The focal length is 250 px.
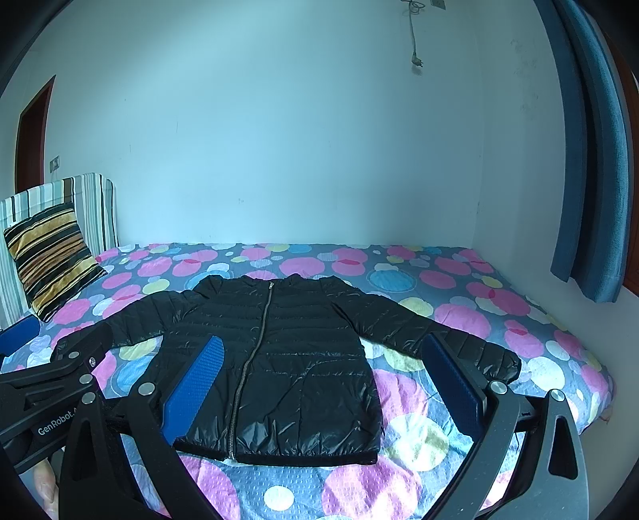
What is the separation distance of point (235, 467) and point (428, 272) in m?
0.798

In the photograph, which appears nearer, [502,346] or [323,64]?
[502,346]

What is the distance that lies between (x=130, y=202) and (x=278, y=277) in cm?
95.3

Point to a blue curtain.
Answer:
(591, 160)

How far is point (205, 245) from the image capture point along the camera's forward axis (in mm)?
1012

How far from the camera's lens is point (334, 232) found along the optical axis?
40.84 inches

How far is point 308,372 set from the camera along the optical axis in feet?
1.257

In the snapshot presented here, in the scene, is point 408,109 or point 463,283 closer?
point 463,283

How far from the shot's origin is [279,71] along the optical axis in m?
0.773

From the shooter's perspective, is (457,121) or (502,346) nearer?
(502,346)

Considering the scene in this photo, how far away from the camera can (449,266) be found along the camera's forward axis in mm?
859

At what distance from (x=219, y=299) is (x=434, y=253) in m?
0.851

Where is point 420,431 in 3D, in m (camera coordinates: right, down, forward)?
(0.140, 0.236, 0.276)

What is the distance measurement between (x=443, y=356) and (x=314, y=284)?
0.585m

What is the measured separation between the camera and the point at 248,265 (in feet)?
2.722

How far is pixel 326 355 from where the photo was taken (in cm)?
42.2

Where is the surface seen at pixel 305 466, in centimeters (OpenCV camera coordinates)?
(-2.2, 24.3, 22.7)

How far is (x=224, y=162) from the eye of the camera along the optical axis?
914 mm
